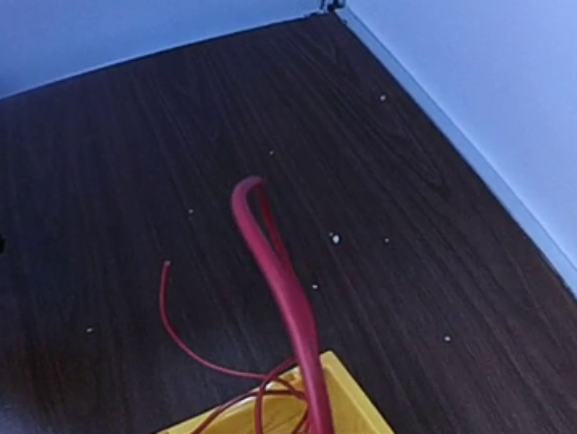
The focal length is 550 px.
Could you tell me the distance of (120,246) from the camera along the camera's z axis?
503 millimetres

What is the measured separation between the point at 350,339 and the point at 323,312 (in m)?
0.034

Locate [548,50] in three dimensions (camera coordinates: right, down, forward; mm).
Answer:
(237, -149, 443)

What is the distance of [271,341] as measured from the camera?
0.446 metres

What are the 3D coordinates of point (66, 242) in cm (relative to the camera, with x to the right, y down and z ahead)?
(-21.5, 2.7, 50.3)

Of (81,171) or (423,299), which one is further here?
(81,171)

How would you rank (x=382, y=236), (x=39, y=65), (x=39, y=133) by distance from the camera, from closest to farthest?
(x=382, y=236)
(x=39, y=133)
(x=39, y=65)

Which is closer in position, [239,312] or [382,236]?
[239,312]

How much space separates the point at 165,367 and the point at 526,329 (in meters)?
0.310

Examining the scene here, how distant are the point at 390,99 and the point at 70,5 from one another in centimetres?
43.2

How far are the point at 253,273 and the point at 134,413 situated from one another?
0.162 m

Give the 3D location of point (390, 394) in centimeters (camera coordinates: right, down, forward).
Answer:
(8.0, 14.2, 41.6)

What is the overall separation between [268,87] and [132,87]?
0.554 ft

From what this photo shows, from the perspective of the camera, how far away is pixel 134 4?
0.682 m

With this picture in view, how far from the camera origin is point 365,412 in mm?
329

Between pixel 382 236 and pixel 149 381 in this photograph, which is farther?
pixel 382 236

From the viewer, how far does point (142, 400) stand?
411 mm

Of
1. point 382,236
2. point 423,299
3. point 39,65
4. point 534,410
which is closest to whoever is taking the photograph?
point 534,410

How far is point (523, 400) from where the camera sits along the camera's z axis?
0.406 meters

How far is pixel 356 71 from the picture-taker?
0.667 metres

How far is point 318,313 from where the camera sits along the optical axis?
1.514 ft

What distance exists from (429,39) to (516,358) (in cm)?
38.3

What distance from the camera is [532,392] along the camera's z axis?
0.410 meters
